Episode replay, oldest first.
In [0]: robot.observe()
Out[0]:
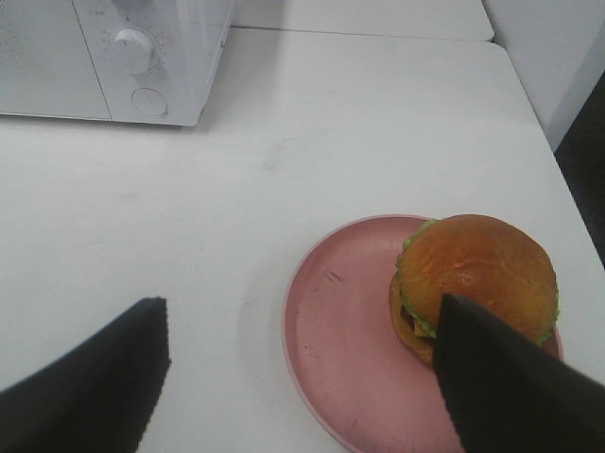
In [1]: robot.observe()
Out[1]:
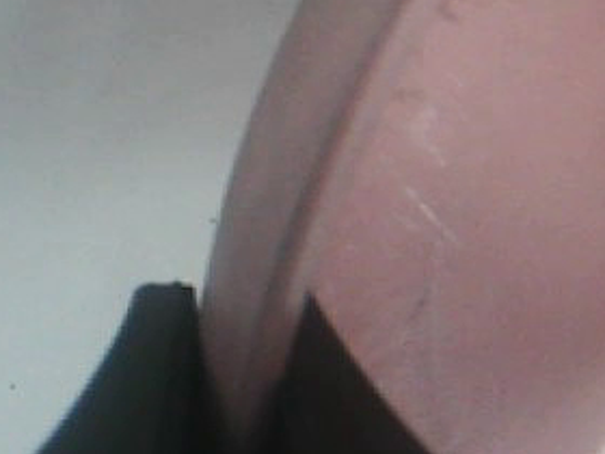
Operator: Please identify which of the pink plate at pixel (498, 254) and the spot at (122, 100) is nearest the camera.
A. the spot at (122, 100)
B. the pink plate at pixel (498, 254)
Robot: B
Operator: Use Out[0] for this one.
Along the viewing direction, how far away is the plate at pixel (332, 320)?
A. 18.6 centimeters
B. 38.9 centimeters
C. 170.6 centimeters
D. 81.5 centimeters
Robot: B
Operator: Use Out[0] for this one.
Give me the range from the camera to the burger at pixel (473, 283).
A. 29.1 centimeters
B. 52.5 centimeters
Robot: A
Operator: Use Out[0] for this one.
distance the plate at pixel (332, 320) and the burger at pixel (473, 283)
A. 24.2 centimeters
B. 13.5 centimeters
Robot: B
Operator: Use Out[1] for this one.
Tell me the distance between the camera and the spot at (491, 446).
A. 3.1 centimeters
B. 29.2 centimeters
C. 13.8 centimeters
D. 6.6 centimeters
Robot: C
